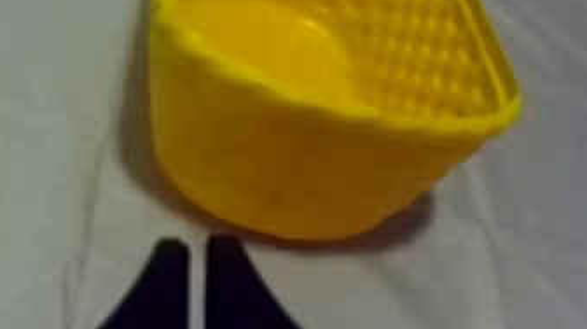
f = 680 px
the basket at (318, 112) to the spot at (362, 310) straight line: 12.3 centimetres.
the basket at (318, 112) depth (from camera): 25.9 centimetres.
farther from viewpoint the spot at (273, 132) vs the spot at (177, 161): The spot at (177, 161).
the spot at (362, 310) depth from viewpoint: 33.5 centimetres.
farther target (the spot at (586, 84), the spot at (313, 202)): The spot at (586, 84).
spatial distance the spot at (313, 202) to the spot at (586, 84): 38.1 centimetres.
